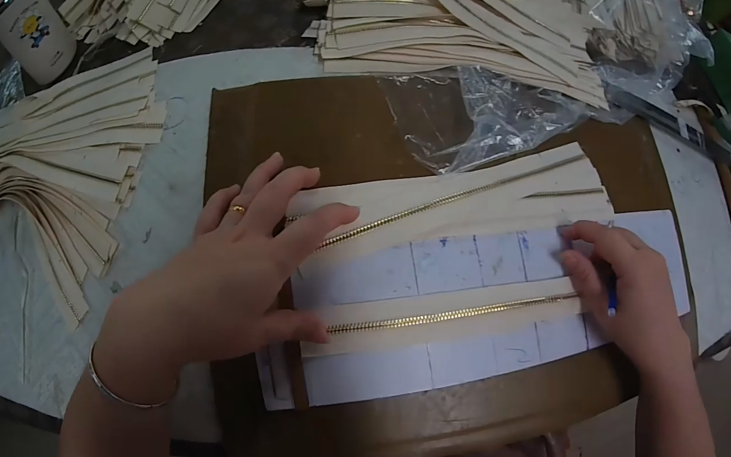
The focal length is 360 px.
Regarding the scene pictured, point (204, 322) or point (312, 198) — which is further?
point (312, 198)

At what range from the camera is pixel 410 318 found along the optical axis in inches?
9.60

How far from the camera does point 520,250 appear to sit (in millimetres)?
263

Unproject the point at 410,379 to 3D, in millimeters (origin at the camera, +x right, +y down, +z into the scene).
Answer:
(30, 104, 233)

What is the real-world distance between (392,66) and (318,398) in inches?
11.01

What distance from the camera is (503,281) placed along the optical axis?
0.836ft

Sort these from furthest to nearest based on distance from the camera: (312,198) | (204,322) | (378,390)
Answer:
(312,198)
(378,390)
(204,322)

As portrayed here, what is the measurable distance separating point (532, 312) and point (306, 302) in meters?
0.17

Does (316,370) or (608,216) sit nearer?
(316,370)

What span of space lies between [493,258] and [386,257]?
0.268 feet

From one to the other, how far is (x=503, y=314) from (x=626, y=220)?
6.42 inches

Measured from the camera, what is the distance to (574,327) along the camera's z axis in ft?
0.81

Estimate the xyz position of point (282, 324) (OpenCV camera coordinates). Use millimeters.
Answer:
(-50, 57, 208)

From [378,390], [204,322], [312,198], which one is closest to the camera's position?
[204,322]

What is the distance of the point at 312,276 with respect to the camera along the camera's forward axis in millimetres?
245

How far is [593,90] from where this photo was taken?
0.30 meters

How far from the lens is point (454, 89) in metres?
0.30

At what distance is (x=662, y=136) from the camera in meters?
0.33

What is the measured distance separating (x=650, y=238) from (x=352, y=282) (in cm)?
28.8

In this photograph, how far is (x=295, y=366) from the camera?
0.753ft

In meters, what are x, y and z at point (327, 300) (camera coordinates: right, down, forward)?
(-0.026, 0.049, 0.242)

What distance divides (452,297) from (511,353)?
0.06m
